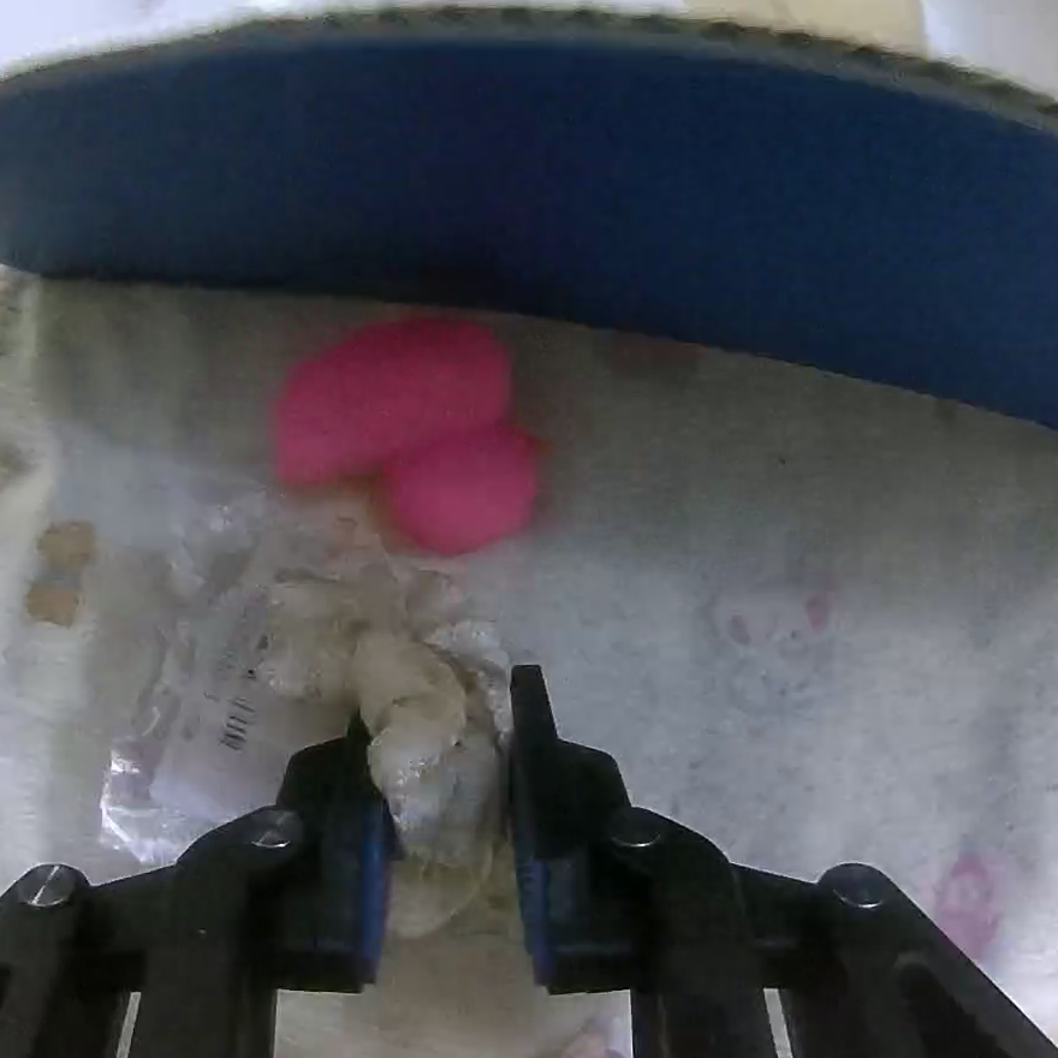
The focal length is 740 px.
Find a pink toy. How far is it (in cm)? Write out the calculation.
Position in the image: (394, 387)
Opposite edges: (275, 436), (503, 346)
Apparent span = sqrt((503 - 275)^2 + (436 - 346)^2) = 245 px
Real span: about 4.5 cm
Depth = focal length * real span / apparent span = 740 * 4.5 / 245 = 13.6 cm
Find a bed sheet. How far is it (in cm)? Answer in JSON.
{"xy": [881, 658], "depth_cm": 12.3}
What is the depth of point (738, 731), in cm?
12.7
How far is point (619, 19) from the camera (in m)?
0.037
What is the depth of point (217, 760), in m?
0.125
